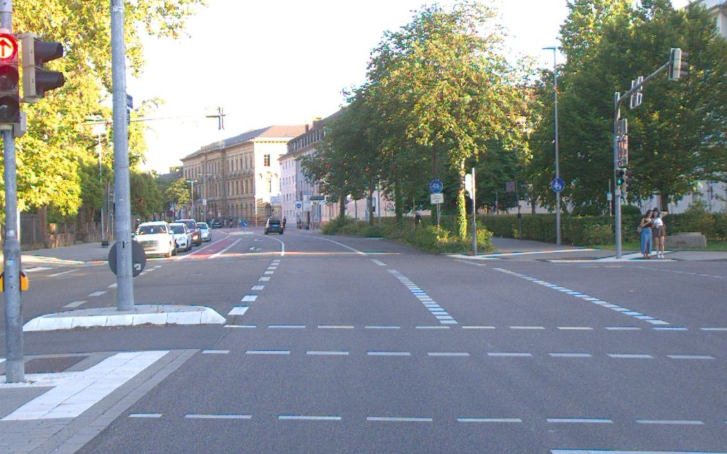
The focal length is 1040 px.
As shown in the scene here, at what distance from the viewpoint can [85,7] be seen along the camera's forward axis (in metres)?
38.5

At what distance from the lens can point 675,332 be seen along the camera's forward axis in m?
14.4

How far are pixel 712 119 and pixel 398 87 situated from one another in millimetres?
13828

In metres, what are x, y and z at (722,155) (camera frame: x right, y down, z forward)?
(15.81, -3.03, 45.84)

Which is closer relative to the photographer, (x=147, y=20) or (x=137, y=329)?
(x=137, y=329)

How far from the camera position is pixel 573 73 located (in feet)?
181

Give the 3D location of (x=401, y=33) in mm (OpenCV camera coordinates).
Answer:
(1844, -8880, 50188)

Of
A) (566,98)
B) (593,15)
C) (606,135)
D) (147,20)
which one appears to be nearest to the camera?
(147,20)

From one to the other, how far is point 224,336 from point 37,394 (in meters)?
4.56

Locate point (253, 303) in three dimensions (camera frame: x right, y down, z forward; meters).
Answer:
(-2.03, 1.34, 19.24)

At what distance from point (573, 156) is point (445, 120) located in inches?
385

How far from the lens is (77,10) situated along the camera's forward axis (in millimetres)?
38639

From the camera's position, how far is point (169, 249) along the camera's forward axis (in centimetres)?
4879

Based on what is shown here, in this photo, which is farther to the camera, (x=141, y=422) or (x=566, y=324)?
(x=566, y=324)

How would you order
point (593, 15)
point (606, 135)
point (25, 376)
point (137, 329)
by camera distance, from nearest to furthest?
point (25, 376)
point (137, 329)
point (606, 135)
point (593, 15)

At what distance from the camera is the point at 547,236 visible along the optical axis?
51.1m

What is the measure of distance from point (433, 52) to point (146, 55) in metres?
11.2

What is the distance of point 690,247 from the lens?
3987 centimetres

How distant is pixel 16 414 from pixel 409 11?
141ft

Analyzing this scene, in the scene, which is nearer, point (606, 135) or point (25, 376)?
point (25, 376)

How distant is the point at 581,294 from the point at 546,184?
33.5 m

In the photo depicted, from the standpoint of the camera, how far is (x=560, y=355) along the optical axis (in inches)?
469

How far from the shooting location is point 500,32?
44.6 metres
